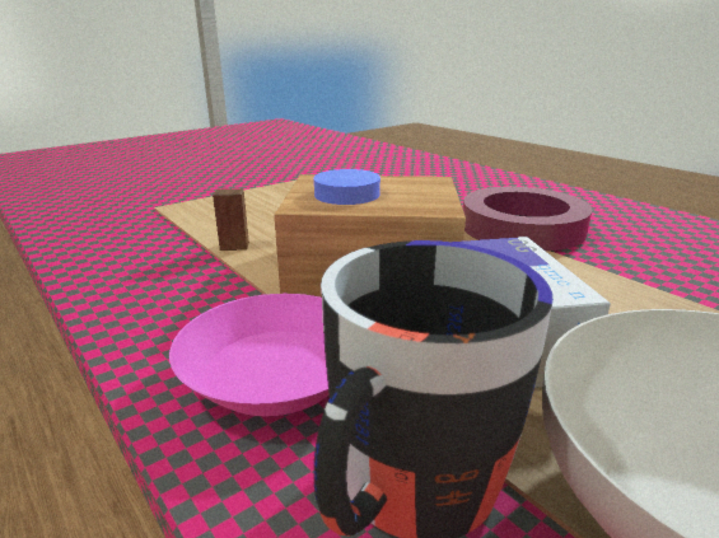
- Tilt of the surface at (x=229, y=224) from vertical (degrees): 0
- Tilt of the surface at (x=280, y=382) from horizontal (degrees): 0
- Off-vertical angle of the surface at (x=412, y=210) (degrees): 89
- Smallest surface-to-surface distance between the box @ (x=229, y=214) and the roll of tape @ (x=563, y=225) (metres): 0.20
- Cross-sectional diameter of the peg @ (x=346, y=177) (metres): 0.05
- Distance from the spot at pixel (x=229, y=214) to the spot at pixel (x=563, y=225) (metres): 0.28
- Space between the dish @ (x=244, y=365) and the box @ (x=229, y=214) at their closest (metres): 0.13
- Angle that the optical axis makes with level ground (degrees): 25
